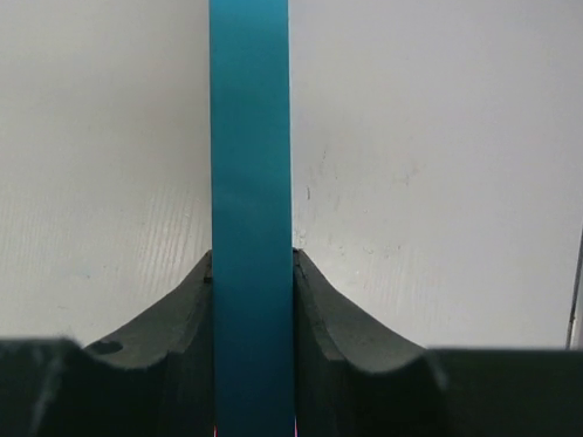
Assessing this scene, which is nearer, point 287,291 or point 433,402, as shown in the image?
point 433,402

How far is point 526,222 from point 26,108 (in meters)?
0.506

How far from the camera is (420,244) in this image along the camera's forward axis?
1.530 ft

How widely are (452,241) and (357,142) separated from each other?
139 mm

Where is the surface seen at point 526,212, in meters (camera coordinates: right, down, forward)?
(0.240, -0.006, 0.482)

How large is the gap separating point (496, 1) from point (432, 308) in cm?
32.0

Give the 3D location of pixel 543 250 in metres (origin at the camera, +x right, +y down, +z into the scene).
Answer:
(0.259, 0.032, 0.485)

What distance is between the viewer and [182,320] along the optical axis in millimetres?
88

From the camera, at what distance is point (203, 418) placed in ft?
0.302

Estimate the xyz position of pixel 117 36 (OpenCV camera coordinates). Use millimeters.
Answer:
(-166, -174, 420)

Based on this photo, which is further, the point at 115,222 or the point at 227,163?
the point at 115,222

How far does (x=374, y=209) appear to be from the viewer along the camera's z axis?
18.08 inches

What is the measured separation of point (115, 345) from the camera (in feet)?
0.244

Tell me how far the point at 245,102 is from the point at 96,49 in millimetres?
381

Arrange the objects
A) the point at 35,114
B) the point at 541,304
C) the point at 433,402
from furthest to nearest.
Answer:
the point at 541,304 > the point at 35,114 > the point at 433,402

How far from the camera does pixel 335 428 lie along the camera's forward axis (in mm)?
61

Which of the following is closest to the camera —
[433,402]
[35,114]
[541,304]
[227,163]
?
[433,402]

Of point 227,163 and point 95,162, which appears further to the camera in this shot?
point 95,162

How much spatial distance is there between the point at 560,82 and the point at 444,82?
126 mm

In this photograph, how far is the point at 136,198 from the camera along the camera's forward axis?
1.392 feet

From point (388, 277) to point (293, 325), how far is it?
0.363 m

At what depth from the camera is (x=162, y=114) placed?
427mm

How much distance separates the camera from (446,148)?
1.537 feet
